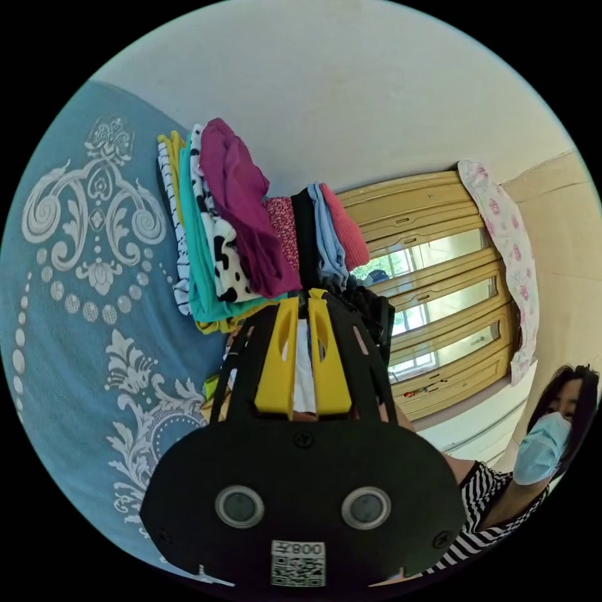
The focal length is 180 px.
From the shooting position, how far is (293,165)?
57.8 cm

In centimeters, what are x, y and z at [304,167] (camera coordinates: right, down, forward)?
(0.4, -58.3, 61.2)

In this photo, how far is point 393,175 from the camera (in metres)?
0.820

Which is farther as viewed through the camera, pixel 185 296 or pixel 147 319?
pixel 185 296

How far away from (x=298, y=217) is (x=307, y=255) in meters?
0.153

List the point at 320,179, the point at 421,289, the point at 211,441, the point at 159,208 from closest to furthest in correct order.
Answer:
the point at 211,441, the point at 159,208, the point at 320,179, the point at 421,289

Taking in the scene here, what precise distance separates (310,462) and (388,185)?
1.239m

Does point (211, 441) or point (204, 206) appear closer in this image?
point (211, 441)

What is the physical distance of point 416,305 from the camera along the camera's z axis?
96.7 centimetres

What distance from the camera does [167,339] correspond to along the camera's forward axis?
162mm

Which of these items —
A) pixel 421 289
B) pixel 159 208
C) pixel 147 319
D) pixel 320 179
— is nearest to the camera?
pixel 147 319

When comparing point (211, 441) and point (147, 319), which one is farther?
point (147, 319)

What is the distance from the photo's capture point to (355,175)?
76.1 cm

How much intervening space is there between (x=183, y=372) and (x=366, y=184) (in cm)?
119.8

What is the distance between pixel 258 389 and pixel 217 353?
199 mm

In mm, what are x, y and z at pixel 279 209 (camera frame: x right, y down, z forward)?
(-84, -341, 571)

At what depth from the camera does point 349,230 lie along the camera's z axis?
0.568 metres

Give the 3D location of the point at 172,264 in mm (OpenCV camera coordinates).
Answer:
(-178, -55, 195)

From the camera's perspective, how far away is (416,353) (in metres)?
1.013

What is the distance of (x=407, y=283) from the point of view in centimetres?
95.8

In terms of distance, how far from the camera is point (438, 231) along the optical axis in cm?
82.4

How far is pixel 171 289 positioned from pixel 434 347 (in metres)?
1.350

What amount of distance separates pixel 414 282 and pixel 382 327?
63.7cm
